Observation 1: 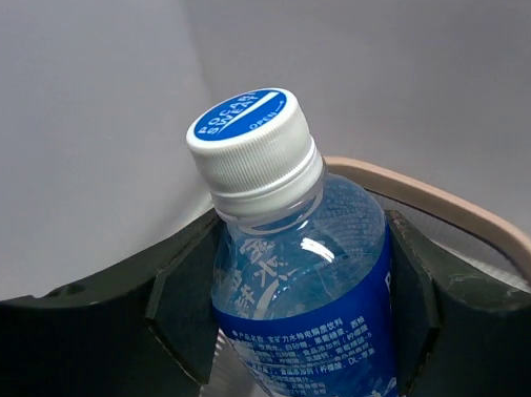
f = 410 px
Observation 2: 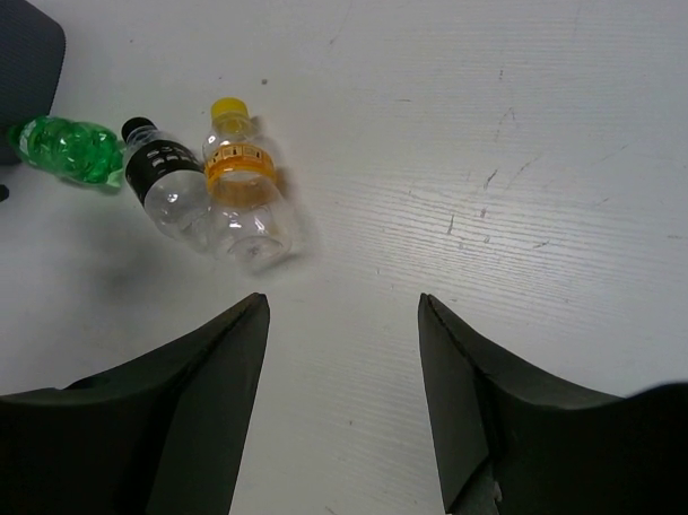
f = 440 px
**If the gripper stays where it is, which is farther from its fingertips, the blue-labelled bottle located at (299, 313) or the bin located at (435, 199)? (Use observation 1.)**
The bin

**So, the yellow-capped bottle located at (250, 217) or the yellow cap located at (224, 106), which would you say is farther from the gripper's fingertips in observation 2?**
The yellow cap

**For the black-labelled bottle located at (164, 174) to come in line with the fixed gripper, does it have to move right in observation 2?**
Yep

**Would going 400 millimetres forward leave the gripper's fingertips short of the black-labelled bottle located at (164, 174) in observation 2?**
Nope

